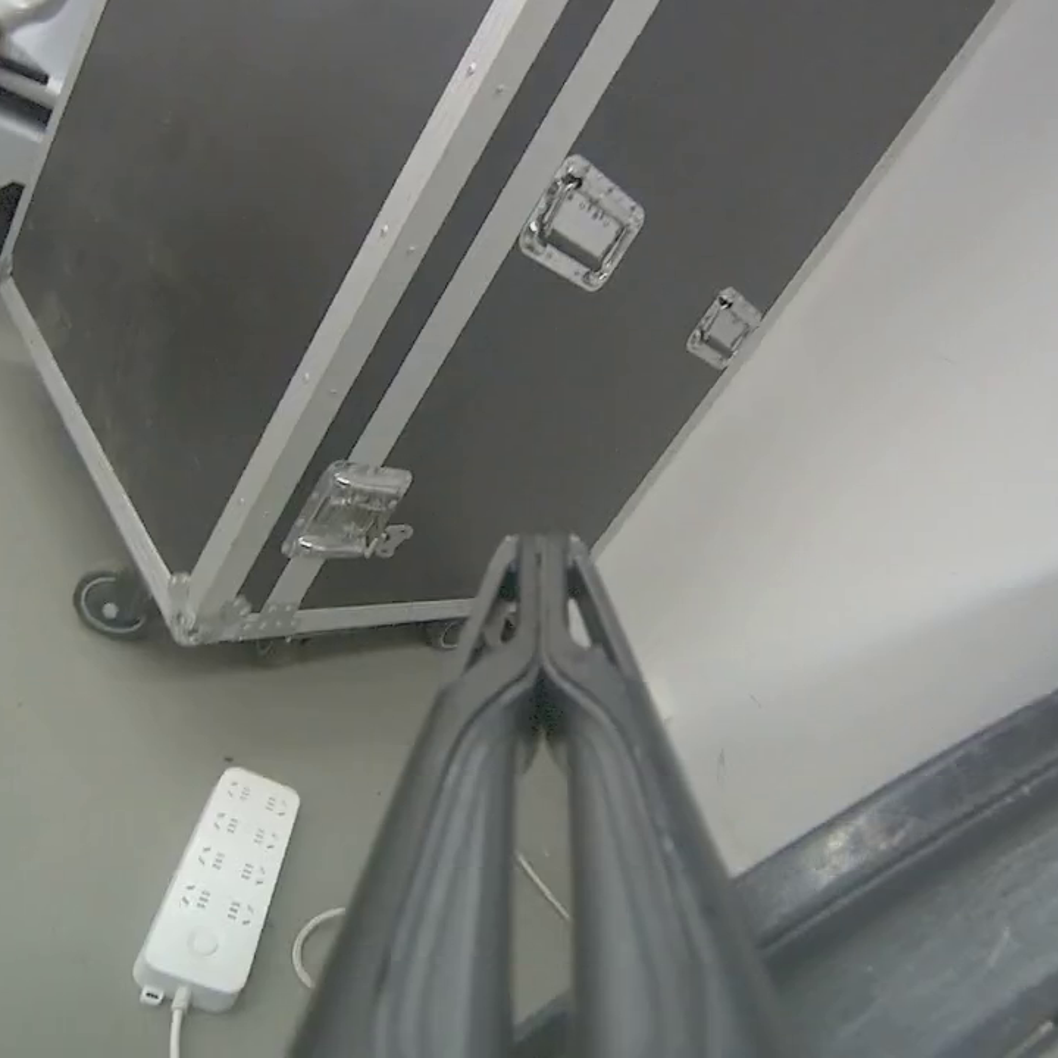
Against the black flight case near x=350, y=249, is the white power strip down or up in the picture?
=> Down.
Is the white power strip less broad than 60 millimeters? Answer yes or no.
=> No.
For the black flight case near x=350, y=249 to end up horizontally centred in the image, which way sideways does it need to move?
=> Right.
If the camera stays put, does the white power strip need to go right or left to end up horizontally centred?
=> Right.
